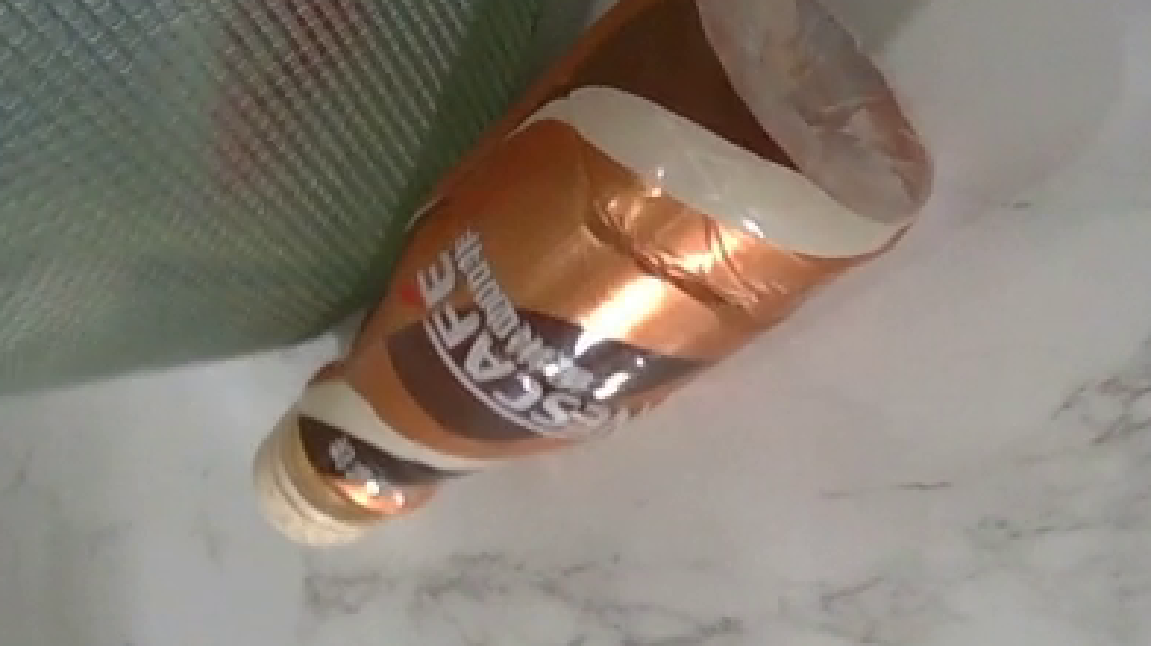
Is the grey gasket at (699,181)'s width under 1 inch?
The camera can't see the grey gasket from here.

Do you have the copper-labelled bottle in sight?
yes

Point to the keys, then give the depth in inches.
I can't see the keys here.

